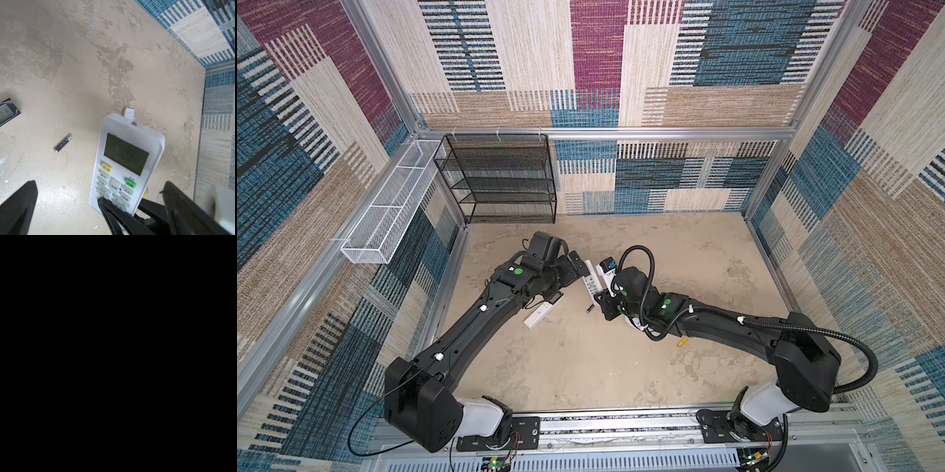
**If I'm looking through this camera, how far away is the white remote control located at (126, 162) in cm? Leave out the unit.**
11.8

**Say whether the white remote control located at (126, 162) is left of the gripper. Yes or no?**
No

